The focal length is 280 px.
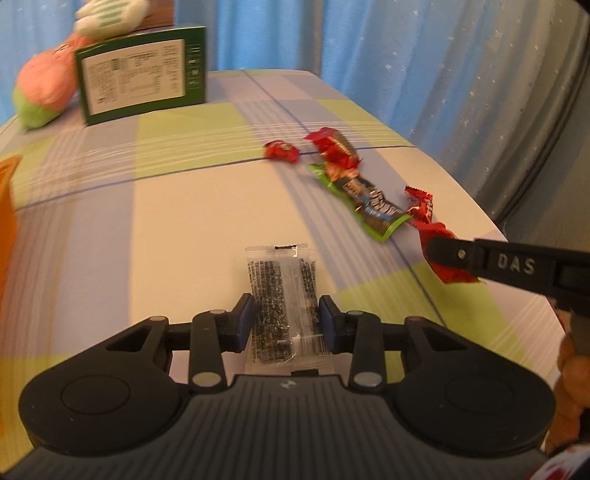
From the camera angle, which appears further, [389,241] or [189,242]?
[389,241]

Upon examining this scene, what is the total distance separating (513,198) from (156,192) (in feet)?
4.383

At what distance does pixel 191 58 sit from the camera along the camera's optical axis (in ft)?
1.078

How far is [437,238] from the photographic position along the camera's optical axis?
0.574 feet

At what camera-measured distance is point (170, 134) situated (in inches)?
12.37

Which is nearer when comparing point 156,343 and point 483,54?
point 156,343

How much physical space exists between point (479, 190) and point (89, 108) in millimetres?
1204

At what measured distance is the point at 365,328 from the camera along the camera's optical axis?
89 mm

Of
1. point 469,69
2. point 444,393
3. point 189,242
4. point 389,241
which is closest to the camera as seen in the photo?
point 444,393

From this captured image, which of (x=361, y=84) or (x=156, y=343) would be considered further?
(x=361, y=84)

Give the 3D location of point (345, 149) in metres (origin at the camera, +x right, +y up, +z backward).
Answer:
(0.062, 0.091, -0.285)

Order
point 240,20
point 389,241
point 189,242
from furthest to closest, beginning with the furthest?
point 240,20, point 389,241, point 189,242

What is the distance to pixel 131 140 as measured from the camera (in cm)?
29.8

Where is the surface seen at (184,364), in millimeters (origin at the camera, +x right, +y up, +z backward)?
(-62, -78, -143)

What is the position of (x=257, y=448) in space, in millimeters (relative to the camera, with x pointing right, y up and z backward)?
(-6, -40, -40)

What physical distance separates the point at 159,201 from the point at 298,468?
244 mm

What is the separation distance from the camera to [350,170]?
10.49 inches

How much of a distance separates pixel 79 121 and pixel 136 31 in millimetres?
174

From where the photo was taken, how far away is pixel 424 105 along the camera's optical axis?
770mm

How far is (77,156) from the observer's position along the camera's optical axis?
0.881 feet

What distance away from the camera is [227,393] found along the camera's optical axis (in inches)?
2.17

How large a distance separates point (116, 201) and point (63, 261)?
3.11 inches

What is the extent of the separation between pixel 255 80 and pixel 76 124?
1.174 ft
